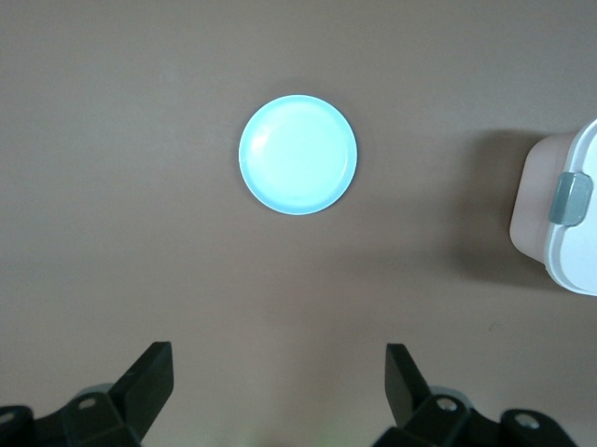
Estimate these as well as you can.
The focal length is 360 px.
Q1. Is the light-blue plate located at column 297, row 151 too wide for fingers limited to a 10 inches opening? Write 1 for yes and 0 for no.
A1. 0

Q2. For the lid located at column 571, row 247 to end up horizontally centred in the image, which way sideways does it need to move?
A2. left

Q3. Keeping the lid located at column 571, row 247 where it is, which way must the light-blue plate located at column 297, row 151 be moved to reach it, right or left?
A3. right

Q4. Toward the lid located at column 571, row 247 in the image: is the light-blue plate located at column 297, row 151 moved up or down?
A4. down

